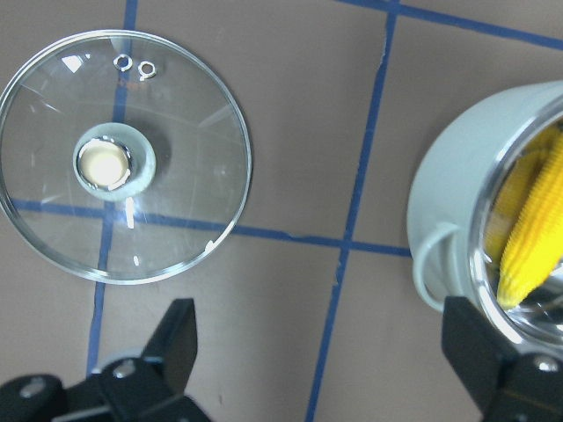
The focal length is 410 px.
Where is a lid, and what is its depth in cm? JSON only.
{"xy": [176, 176], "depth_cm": 39.8}
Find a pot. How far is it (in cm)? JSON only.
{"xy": [449, 202], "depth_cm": 31.3}
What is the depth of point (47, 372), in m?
0.42
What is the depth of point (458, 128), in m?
0.36
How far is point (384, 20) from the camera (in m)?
0.39
